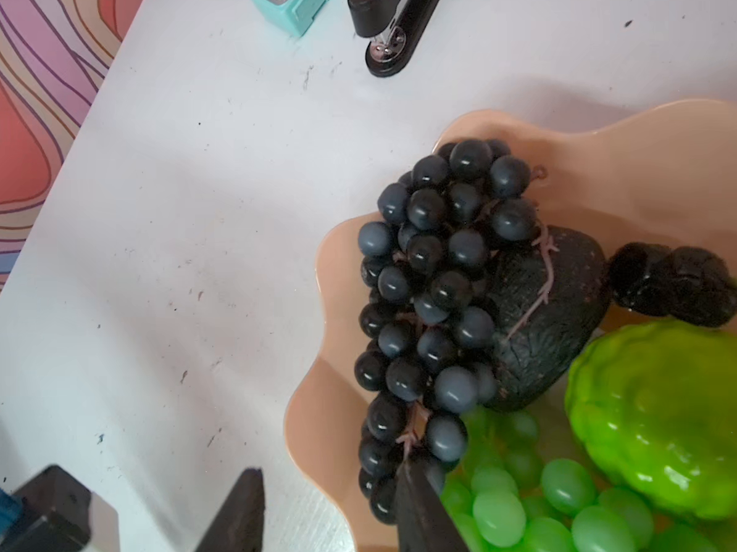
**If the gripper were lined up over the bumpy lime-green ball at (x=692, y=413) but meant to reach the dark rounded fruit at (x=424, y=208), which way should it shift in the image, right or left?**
left

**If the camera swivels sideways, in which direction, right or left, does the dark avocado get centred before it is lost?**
right

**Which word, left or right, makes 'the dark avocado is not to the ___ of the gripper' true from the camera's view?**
left

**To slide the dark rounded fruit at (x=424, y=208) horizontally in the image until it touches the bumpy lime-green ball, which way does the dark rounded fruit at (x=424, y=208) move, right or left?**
right

